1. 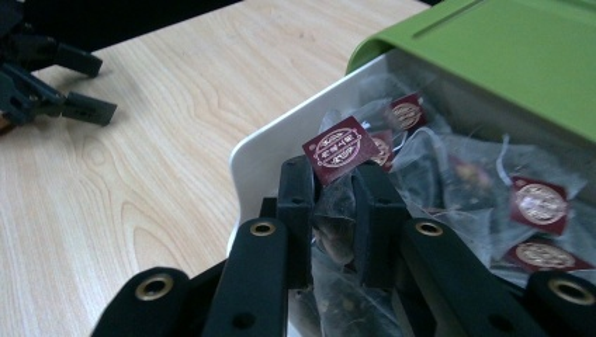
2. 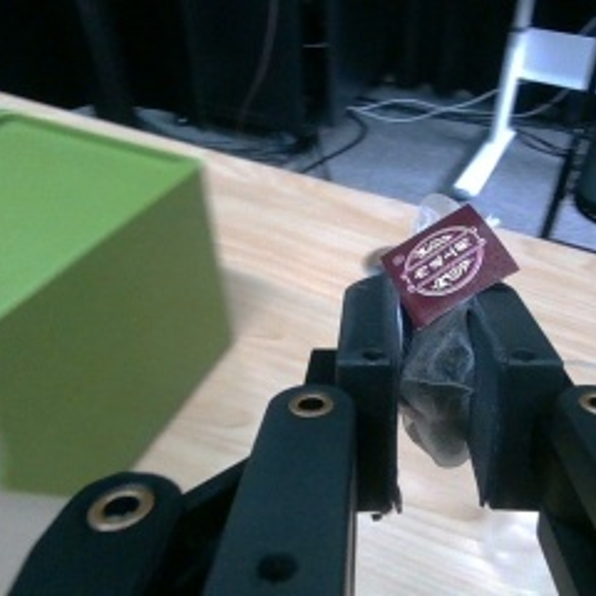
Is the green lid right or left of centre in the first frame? right
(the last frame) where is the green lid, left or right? left
